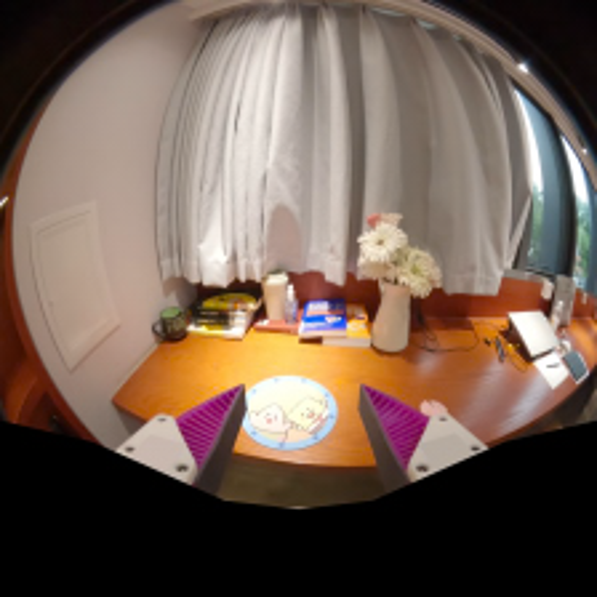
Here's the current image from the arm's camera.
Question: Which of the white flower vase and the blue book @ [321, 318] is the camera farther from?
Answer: The blue book.

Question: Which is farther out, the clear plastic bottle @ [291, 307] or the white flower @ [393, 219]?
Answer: The clear plastic bottle.

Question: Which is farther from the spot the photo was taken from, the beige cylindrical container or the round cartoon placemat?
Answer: The beige cylindrical container.

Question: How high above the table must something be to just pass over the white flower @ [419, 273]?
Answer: 30.5 cm.

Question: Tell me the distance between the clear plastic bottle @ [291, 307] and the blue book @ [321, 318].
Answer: 10.1 cm.

